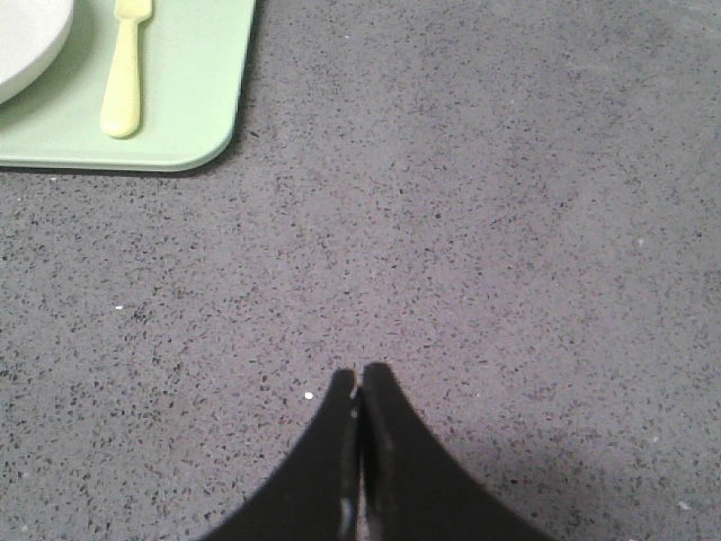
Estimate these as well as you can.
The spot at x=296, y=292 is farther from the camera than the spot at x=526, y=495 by 0.047 metres.
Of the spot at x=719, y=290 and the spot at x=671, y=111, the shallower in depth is the spot at x=719, y=290.
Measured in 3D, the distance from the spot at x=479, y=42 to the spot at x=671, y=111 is 0.135 metres.
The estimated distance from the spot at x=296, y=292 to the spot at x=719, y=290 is 0.220 metres.
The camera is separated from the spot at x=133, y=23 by 0.388 metres.
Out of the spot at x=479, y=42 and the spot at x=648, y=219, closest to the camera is the spot at x=648, y=219.
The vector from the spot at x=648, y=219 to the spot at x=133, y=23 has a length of 0.357 metres.
